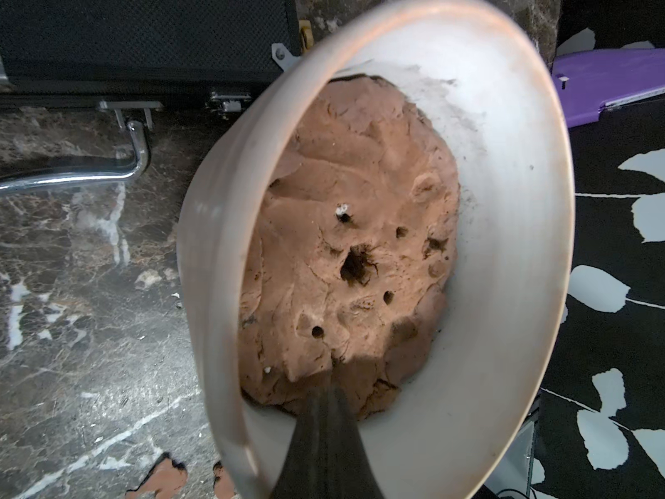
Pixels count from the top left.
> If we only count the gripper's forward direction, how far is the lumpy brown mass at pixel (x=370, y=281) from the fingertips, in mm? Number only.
51
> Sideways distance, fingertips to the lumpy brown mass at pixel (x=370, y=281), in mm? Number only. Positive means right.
+22
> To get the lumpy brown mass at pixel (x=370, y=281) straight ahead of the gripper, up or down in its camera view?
up
